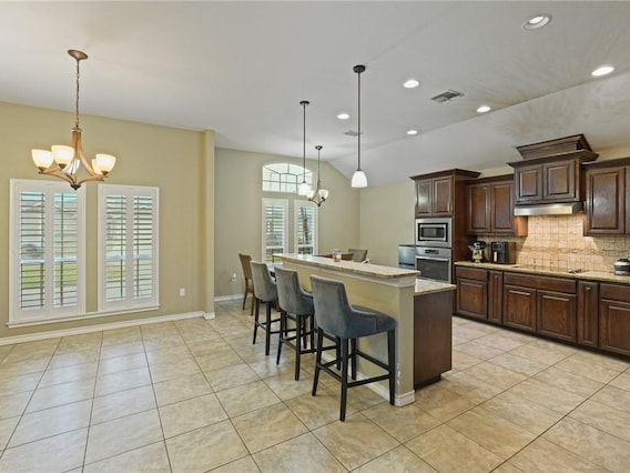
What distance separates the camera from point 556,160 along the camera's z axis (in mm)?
4309

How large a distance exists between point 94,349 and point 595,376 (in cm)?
560

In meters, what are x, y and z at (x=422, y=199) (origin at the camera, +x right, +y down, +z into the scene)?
(2.00, -0.69, 6.02)

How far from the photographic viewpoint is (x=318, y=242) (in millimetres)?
7730

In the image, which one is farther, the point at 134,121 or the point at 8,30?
the point at 134,121

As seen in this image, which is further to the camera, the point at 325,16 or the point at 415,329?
the point at 415,329

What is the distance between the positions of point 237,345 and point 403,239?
4438 millimetres

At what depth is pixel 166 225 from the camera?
17.1 ft

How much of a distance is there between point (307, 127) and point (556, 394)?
14.8 ft

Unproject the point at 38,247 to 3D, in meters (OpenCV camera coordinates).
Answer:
(-3.67, 0.14, 4.33)

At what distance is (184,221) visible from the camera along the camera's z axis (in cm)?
536

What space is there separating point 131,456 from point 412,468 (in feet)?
5.93

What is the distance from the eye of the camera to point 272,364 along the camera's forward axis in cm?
353

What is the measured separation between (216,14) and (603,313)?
501 centimetres

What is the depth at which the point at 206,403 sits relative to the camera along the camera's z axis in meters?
2.77

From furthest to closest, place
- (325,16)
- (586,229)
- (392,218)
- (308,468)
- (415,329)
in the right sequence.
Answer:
(392,218)
(586,229)
(415,329)
(325,16)
(308,468)

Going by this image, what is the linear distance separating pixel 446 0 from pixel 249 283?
4.95 meters

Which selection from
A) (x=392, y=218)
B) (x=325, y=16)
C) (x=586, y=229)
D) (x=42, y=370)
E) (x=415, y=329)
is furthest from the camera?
(x=392, y=218)

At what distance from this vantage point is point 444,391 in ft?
9.72

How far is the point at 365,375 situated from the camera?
313 centimetres

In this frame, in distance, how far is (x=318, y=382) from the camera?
124 inches

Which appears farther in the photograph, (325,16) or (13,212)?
(13,212)

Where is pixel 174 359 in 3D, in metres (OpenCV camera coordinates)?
(-1.60, 1.40, 3.71)
